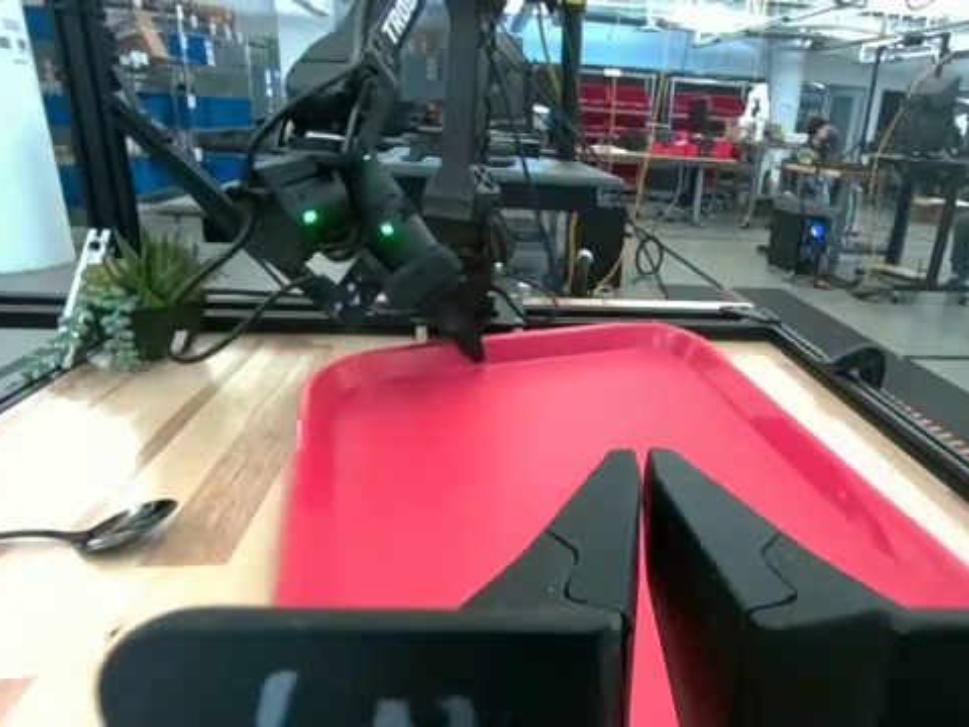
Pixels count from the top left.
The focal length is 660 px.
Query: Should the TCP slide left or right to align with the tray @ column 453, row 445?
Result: Left
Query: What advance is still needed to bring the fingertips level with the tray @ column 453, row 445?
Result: Around 34 cm
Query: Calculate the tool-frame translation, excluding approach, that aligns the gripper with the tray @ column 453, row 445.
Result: 10 cm to the left, 17 cm down
